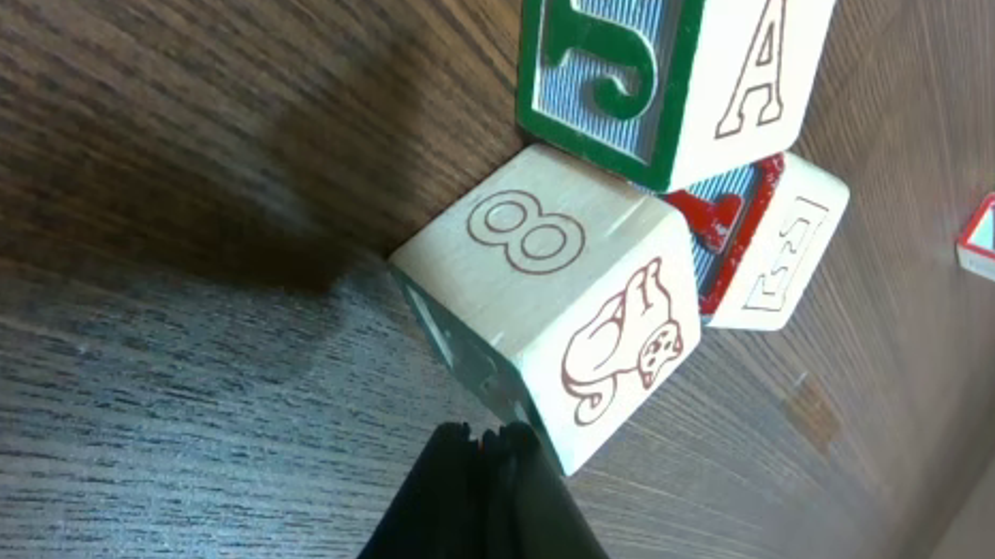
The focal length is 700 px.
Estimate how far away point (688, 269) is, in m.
0.094
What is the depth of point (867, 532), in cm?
47.8
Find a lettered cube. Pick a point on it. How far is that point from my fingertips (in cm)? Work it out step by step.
Where the fingertips would meet: at (483, 458), depth ≈ 9.5 cm
Lettered cube: at (675, 5), depth ≈ 7.8 cm
Ahead = object depth - fingertip depth = 7.8 - 9.5 = -1.7 cm
Right of the fingertips ≈ 2.2 cm
Down from the fingertips ≈ -5.7 cm
Distance = sqrt(ahead^2 + right^2 + down^2) = sqrt((-1.7)^2 + 2.2^2 + (-5.7)^2) = 6.3 cm
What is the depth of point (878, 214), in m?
0.230
